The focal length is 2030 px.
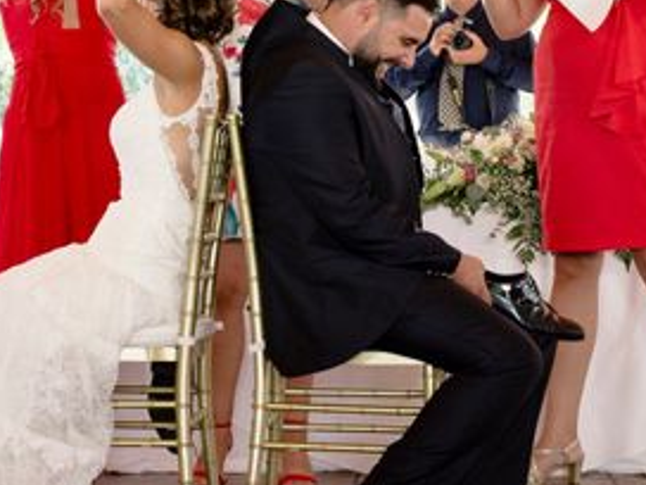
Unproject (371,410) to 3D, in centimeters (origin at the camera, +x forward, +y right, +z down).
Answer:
(398, 9, 32)

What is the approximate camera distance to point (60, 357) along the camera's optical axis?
3898 millimetres

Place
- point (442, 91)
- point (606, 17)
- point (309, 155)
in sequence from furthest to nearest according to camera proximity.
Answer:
point (442, 91) > point (606, 17) > point (309, 155)

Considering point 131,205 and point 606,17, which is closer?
point 131,205

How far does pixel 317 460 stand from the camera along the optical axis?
537cm

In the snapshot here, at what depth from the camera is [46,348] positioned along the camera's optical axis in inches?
153

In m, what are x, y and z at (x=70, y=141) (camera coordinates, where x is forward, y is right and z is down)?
(4.76, -0.60, -0.24)

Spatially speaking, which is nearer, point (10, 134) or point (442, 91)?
point (10, 134)

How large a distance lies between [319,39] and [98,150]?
1.11 m

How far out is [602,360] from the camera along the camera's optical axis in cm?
526

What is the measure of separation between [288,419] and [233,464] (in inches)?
23.3

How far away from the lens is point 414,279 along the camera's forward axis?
149 inches

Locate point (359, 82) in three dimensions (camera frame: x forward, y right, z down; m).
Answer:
(3.82, 0.07, -0.30)

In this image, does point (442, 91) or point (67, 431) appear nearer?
point (67, 431)

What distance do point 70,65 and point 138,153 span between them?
850mm

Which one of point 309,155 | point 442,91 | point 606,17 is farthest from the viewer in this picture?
point 442,91

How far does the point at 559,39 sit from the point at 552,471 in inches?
42.2

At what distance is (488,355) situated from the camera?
3776 mm

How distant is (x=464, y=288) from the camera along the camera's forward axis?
3844mm

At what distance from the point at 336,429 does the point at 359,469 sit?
1.32 m

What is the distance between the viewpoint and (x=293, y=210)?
3781 mm

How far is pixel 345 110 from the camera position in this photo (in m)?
3.75

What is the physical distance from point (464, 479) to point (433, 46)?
2.38 metres
